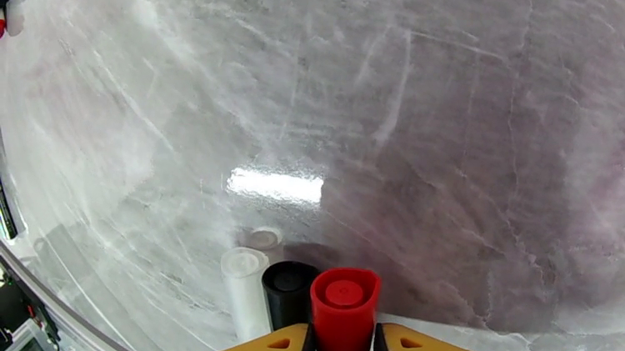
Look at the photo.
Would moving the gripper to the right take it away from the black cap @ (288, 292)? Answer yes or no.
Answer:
Yes.
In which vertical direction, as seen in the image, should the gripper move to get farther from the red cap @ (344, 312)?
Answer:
Down.
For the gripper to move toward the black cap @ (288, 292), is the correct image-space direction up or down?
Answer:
Up.
